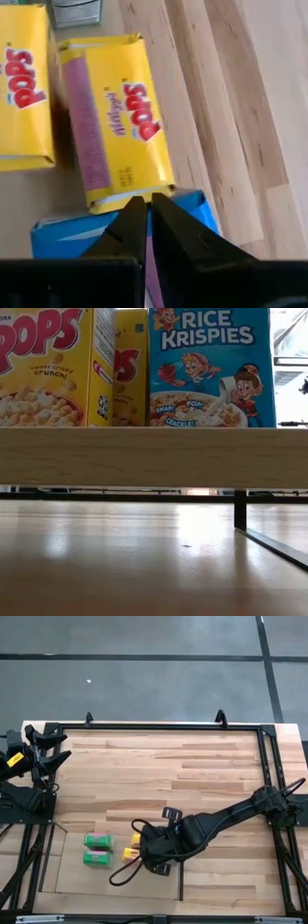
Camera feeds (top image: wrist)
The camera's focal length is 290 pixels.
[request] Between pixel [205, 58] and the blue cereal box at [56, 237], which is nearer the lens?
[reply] the blue cereal box at [56, 237]
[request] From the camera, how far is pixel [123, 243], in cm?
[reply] 6.7 cm
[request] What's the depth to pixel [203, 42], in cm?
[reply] 32.4 cm
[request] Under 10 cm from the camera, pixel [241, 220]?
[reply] no
